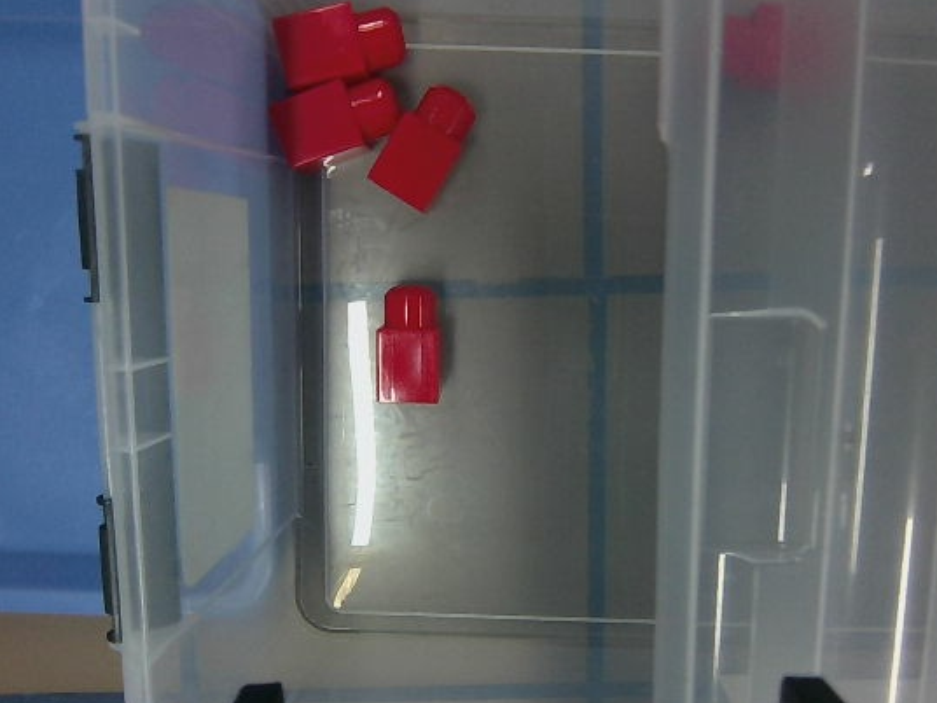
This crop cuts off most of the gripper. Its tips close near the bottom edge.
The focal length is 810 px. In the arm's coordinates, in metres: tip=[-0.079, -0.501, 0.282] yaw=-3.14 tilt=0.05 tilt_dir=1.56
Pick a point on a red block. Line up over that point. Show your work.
Red block: at (408, 334)
Going straight down, the gripper lands at: (491, 426)
Gap right in the image ≈ -0.041 m
Gap up in the image ≈ 0.054 m
Image right, in the arm's axes = (cos(yaw), sin(yaw)) = (cos(-3.14), sin(-3.14)) = (-1.000, -0.002)
Image up, in the arm's axes = (-sin(yaw), cos(yaw)) = (0.002, -1.000)
Move = gap right × image right + gap up × image up = -0.041 × (-1.000, -0.002) + 0.054 × (0.002, -1.000) = (0.041, -0.054) m
New position = tip + move = (-0.079, -0.501) + (0.041, -0.054) = (-0.038, -0.555) m
Length of the move = √(0.041² + (-0.054)²) = 0.068 m
Lined up to begin with (within 0.02 m)? 0.068 ≥ 0.02, so no
